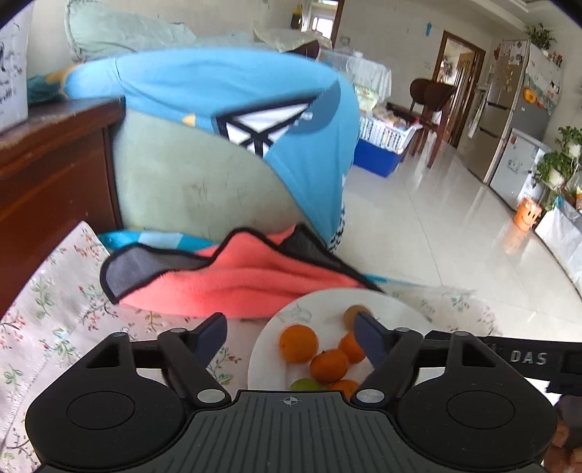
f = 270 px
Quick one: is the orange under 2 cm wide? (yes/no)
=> no
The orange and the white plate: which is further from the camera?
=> the white plate
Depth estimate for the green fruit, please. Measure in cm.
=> about 18.4 cm
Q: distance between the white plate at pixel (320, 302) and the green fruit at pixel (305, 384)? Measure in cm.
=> about 9.7 cm
